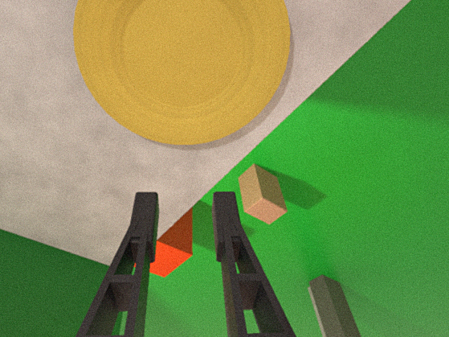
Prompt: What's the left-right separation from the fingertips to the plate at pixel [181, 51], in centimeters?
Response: 0.3 cm left

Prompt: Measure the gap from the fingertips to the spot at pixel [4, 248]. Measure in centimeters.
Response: 43.8 cm

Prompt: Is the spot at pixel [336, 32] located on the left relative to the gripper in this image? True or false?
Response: false

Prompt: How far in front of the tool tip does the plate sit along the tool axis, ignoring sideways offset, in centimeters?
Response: 19.1 cm

